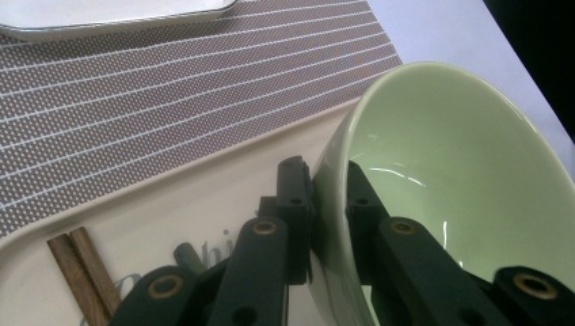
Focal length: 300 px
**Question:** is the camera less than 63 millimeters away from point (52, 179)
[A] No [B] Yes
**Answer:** A

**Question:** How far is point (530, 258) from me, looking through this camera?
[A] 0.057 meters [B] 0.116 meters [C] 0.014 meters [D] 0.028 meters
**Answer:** B

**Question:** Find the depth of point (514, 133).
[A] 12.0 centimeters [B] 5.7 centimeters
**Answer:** A

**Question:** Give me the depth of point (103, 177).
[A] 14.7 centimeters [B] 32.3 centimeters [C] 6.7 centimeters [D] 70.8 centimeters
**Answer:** A

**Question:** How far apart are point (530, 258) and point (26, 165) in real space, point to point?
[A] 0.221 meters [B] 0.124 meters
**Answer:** A

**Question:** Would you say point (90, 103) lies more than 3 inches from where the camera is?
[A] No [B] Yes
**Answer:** B

